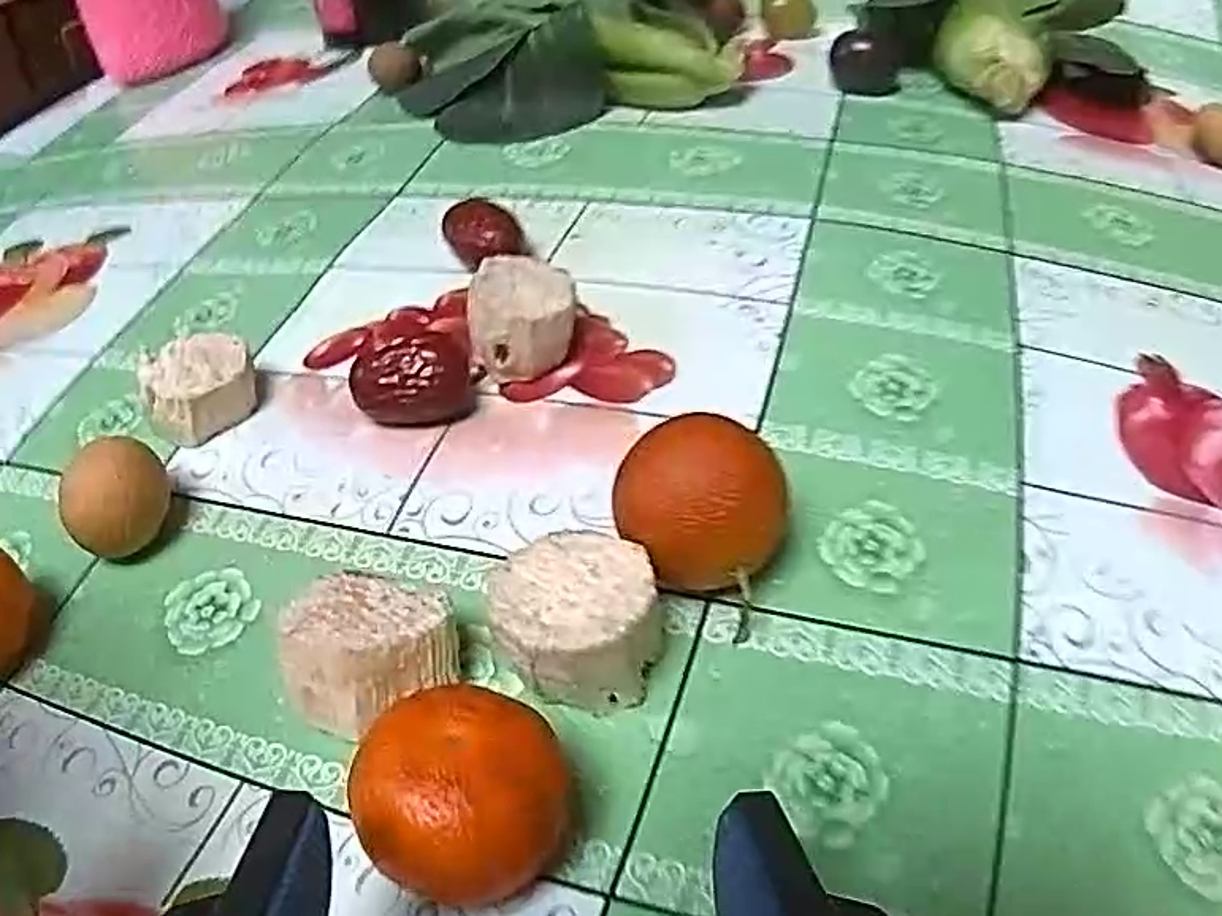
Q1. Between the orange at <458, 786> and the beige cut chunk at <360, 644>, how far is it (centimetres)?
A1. 3.7 cm

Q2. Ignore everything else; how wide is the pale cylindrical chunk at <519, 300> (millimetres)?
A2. 24 mm

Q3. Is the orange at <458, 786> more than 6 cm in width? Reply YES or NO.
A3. NO

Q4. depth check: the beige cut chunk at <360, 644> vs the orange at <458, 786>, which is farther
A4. the beige cut chunk

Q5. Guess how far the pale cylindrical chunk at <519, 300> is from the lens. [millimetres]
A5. 219 mm

